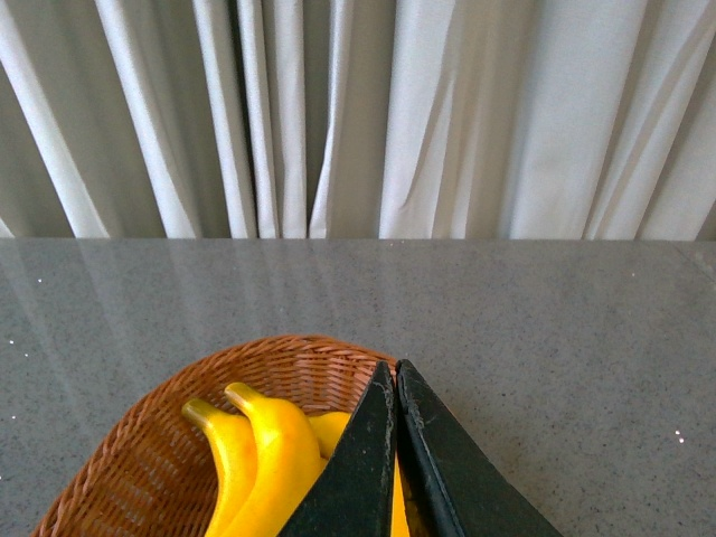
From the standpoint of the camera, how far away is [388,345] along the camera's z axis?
455 mm

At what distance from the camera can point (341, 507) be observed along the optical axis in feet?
0.195

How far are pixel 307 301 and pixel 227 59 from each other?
0.977 ft

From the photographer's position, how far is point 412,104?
510 millimetres

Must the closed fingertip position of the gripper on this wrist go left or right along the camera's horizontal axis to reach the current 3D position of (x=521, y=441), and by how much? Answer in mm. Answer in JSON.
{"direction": "right", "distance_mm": 124}

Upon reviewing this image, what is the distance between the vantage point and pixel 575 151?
54.6cm

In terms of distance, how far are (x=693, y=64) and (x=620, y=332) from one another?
0.299 m

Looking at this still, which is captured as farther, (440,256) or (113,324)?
(440,256)

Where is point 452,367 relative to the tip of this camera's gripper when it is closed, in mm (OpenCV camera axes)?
(82, 68, 327)

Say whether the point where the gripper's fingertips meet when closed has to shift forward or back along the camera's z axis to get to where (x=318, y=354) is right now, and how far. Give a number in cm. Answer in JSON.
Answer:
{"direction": "forward", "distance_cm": 25.7}

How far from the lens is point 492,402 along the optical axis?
39.2 cm

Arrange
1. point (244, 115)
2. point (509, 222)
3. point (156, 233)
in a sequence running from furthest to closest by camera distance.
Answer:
point (156, 233) > point (509, 222) > point (244, 115)

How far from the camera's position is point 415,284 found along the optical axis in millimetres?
547

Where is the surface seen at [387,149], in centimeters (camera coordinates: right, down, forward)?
(3.7, -15.7, 56.1)

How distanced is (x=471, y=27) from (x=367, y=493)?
0.519 m

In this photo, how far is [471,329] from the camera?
47.4 cm

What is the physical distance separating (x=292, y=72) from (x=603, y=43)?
0.341 m

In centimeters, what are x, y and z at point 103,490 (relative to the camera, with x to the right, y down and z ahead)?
(-15.7, 13.3, 27.1)

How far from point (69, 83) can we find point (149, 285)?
10.87 inches

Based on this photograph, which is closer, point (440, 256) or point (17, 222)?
point (440, 256)

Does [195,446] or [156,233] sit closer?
[195,446]

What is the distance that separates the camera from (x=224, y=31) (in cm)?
50.2

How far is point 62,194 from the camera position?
0.617 metres

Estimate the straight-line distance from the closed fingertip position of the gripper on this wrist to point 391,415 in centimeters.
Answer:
2.2

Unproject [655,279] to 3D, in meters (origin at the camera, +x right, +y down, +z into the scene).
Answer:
(0.368, 0.007, 0.548)

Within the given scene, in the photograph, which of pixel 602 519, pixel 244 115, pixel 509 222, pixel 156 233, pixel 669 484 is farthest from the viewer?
pixel 156 233

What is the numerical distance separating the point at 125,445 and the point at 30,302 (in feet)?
1.101
